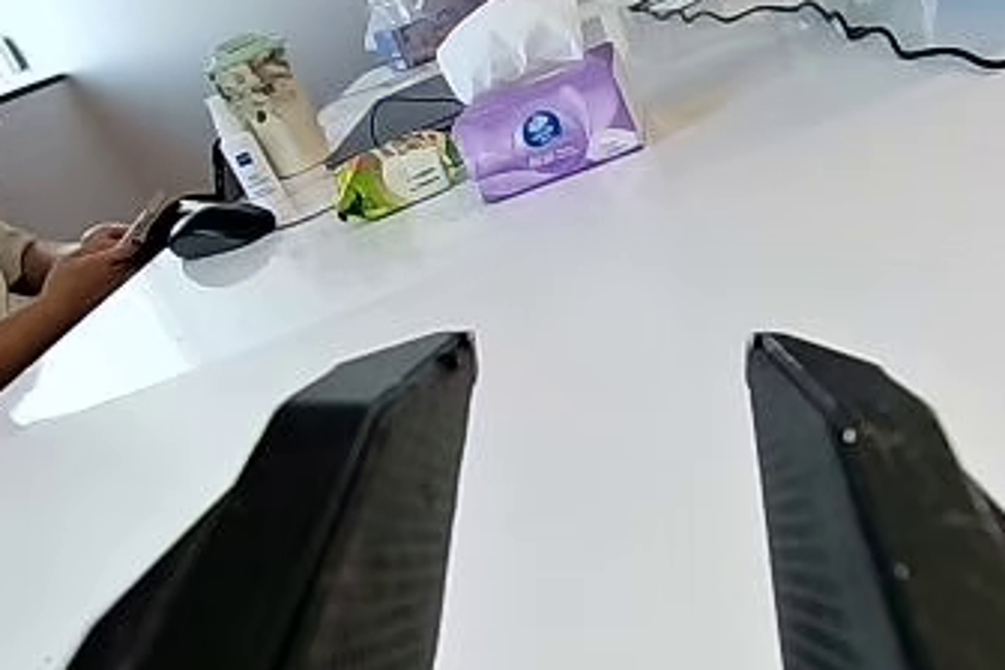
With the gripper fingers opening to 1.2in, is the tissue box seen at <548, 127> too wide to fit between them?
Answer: Yep.
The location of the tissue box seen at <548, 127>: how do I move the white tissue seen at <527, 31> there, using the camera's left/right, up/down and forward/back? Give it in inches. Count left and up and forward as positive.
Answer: (-0.6, -2.7, -0.7)
